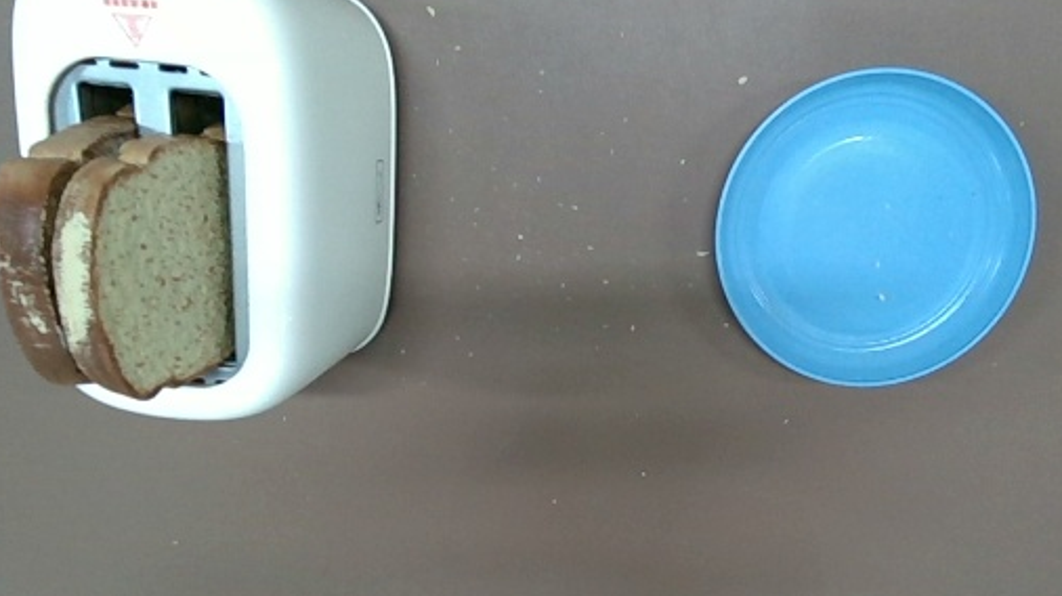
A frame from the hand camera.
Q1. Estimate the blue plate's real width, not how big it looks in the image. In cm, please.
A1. 19.7 cm.

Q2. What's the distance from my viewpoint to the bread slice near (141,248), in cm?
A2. 33.3 cm.

